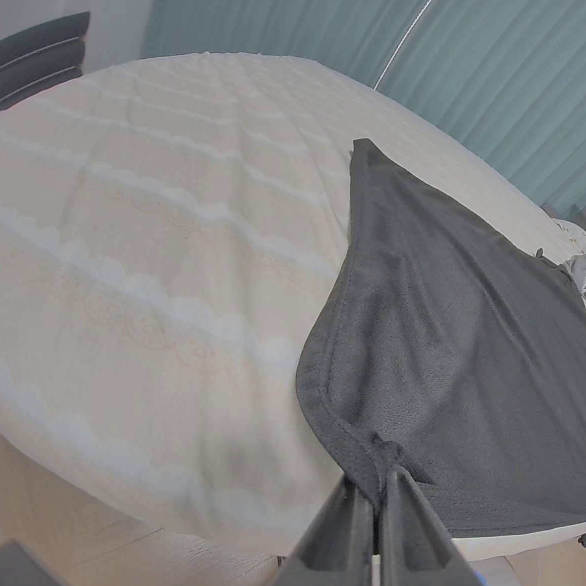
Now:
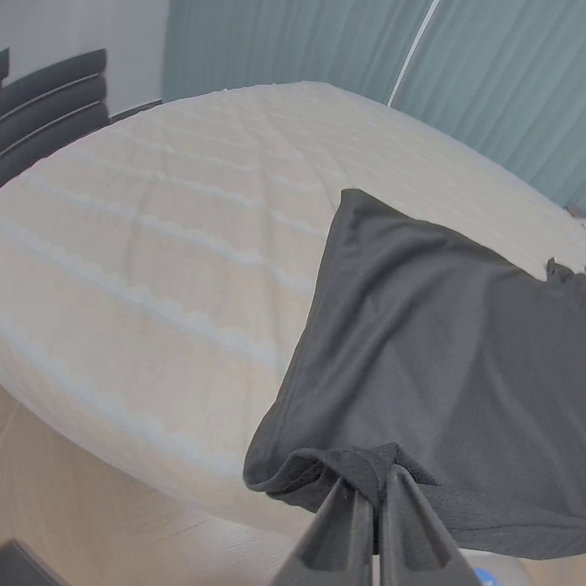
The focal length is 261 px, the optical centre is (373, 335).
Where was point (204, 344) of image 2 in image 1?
[148, 316]
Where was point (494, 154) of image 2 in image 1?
[476, 149]
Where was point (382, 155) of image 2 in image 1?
[369, 130]
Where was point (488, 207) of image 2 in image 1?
[475, 194]
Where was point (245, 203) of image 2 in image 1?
[217, 155]
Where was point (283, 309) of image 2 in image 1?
[256, 276]
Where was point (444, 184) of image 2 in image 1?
[432, 166]
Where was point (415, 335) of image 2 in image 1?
[416, 316]
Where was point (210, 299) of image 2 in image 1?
[161, 259]
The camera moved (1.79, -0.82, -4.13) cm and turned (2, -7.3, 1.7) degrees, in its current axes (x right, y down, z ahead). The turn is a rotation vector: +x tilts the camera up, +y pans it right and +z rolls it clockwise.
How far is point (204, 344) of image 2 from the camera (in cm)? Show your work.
In image 1: (148, 316)
Lens distortion: too large to triangulate
Depth: about 15.8 cm
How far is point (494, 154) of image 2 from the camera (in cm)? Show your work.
In image 1: (476, 149)
Lens distortion: too large to triangulate
Depth: about 131.1 cm
